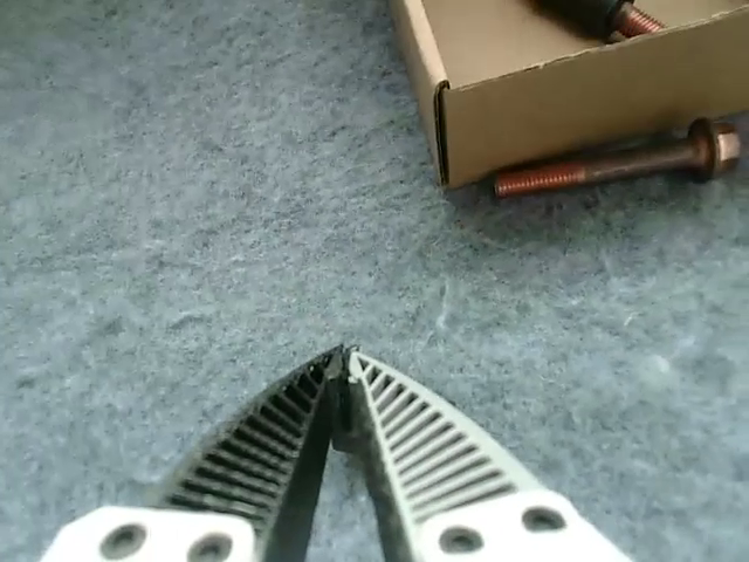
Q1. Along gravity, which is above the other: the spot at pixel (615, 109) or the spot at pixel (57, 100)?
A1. spot at pixel (615, 109)

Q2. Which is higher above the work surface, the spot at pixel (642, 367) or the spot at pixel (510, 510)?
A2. spot at pixel (510, 510)

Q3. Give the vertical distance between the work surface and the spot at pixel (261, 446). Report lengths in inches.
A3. 2.7

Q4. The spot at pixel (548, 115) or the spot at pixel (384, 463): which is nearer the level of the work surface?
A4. spot at pixel (548, 115)

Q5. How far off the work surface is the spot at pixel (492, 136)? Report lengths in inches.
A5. 1.0

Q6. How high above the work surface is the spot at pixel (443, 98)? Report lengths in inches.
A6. 1.8

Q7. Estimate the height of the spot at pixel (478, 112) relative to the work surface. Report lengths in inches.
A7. 1.5

